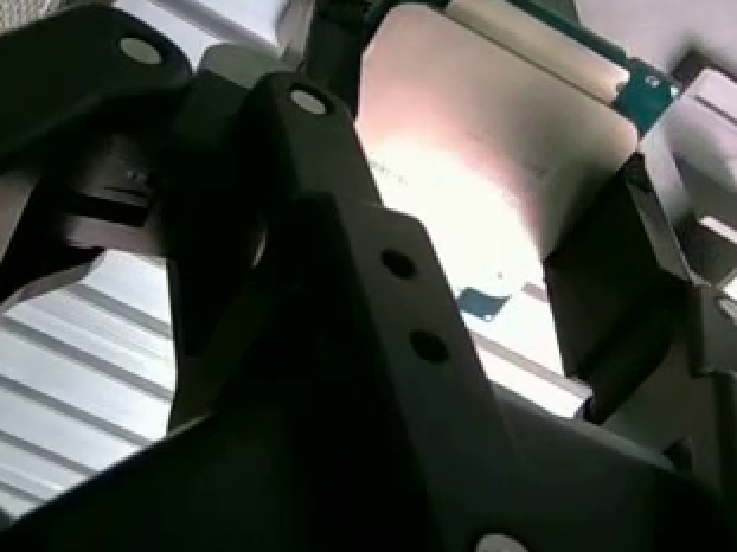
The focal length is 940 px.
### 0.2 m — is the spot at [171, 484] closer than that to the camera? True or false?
True

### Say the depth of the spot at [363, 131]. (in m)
Estimated at 0.141 m.

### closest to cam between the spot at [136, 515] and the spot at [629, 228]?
It's the spot at [136, 515].

